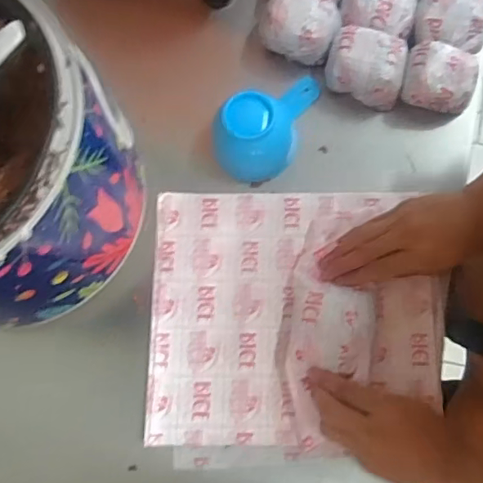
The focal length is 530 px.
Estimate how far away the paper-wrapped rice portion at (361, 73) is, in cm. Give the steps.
Edge pixels: (328, 56), (402, 79)
Physical size ≈ 8.3 cm
Size in pixels = √((402 − 328)² + (79 − 56)²) = 77 px
Distance from the camera = focal length × physical size ÷ size in pixels = 530 × 8.3 ÷ 77 = 57.1 cm
